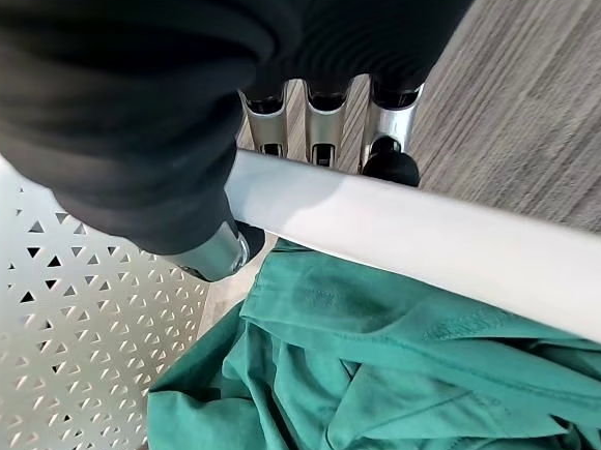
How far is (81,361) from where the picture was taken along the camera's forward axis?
0.528ft

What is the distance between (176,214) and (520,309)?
88mm

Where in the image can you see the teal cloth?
(388,399)

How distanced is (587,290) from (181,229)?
96 millimetres

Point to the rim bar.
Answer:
(440, 243)

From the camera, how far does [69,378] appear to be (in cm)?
15.6

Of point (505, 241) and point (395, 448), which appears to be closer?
point (505, 241)

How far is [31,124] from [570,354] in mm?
159

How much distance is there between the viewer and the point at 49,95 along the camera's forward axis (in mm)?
41

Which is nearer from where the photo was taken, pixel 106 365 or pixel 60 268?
pixel 60 268

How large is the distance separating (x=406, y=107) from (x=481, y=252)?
0.060 meters

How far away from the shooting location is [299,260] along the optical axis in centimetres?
16.4

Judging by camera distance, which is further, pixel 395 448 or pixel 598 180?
pixel 598 180

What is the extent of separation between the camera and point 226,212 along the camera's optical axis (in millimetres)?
86

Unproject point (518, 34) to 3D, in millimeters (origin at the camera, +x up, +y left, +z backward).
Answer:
(343, -394, -633)

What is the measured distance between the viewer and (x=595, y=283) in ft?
0.259

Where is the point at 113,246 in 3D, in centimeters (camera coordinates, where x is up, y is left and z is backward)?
(-1.1, 9.2, -15.8)

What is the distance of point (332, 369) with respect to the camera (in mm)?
150

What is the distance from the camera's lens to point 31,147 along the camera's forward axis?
4.8 centimetres
